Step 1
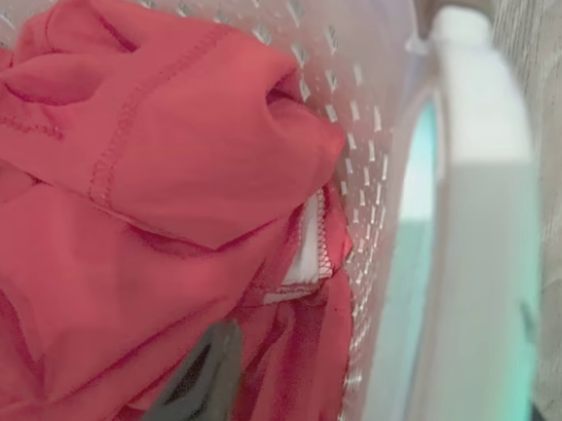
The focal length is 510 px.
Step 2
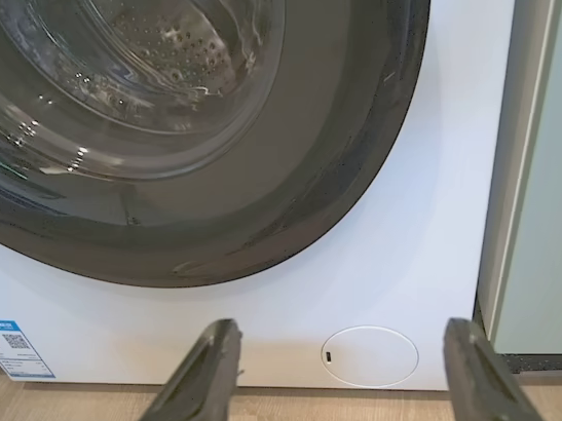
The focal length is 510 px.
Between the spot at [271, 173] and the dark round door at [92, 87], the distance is 17.0 cm.
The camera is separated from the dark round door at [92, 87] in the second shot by 44.6 cm.
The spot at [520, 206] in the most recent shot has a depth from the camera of 43.1 cm.
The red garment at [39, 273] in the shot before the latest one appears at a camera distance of 14.6 cm.
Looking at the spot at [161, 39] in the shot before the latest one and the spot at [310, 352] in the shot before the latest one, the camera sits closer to the spot at [161, 39] in the shot before the latest one.
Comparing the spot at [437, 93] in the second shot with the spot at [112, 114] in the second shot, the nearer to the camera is the spot at [437, 93] in the second shot.
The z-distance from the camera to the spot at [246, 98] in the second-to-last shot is 12.7 cm.
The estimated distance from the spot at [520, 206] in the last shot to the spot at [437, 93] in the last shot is 13.9 cm.
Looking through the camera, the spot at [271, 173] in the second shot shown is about 40.8 cm away.
